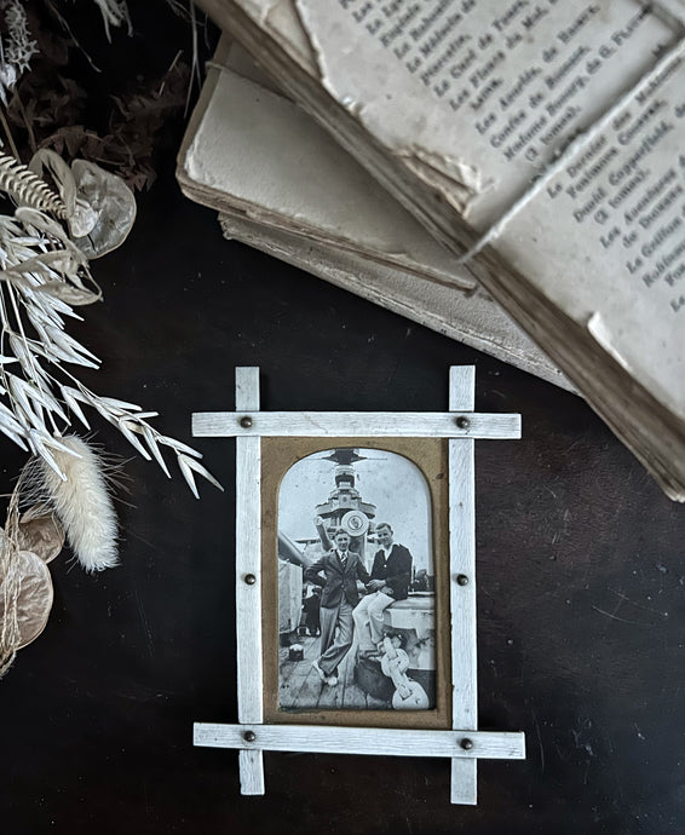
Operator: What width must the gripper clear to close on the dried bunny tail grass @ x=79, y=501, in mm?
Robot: Probably around 20 mm.
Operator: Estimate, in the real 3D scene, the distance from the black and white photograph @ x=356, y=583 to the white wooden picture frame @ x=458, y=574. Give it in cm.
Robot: Straight line: 3.5 cm.
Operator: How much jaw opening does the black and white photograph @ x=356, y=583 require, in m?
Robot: Close to 0.053 m.
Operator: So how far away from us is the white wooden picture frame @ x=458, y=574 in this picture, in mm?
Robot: Its depth is about 417 mm.
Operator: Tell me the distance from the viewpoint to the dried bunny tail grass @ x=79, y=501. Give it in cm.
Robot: Looks like 41.4 cm.
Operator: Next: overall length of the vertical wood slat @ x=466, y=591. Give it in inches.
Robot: Probably 5.7 in.
